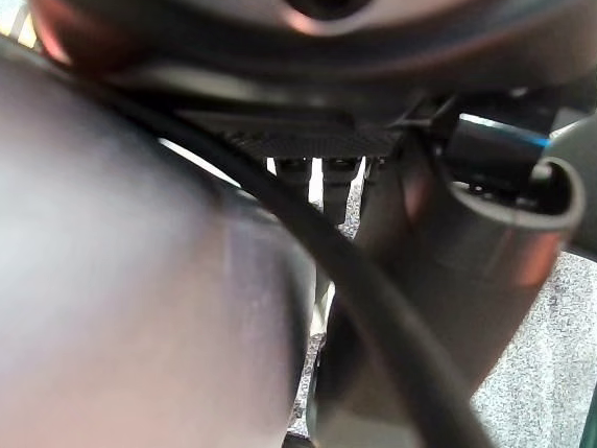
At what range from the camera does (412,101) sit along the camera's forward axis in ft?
0.189

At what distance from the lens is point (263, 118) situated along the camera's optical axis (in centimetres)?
6.3

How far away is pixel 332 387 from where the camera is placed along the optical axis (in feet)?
0.269

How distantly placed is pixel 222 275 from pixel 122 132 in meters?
0.031

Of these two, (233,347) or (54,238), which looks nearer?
(54,238)

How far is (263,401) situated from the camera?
0.077 meters

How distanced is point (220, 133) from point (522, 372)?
652 millimetres

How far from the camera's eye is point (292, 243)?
8.4 cm

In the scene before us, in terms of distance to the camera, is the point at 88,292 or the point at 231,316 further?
the point at 231,316

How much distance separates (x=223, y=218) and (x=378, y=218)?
32 mm

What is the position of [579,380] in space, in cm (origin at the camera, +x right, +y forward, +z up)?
(48.9, 51.2, -27.2)

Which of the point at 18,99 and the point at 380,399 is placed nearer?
the point at 18,99

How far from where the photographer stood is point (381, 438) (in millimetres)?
83

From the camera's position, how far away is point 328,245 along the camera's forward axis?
0.186ft

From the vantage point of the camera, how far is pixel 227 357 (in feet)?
0.220

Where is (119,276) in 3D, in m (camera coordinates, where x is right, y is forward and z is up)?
(-0.027, 0.050, -0.008)

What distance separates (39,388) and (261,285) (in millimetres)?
42

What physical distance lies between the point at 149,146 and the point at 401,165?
0.047m

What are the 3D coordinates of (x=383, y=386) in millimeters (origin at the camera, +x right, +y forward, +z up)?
(20, 72, -38)

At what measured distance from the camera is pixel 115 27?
0.052 m
